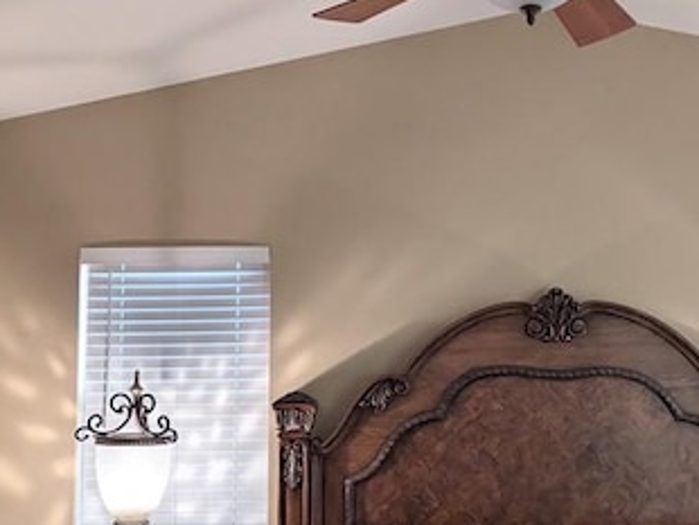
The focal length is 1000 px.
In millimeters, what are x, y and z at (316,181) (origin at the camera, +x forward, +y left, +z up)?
(3754, 117, 299)

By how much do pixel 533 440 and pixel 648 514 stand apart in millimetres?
467

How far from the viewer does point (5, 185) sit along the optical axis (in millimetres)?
3845

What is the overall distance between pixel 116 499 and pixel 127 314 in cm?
73

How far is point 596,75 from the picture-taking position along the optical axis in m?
3.72

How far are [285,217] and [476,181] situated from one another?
0.72 meters

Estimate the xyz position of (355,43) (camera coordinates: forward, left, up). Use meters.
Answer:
(3.78, -0.03, 0.81)

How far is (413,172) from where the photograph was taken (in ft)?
12.2

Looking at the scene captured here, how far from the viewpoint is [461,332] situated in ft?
11.6

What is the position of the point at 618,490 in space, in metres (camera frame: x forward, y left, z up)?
(3.37, -0.93, -0.79)

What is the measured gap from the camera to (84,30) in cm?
325

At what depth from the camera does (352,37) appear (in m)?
3.70

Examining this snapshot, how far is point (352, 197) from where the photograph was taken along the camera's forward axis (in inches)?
147

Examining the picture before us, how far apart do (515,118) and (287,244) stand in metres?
0.97

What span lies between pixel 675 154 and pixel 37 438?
8.39 feet

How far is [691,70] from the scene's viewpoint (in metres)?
3.69

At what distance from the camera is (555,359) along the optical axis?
3.48 m

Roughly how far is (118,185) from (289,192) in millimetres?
638
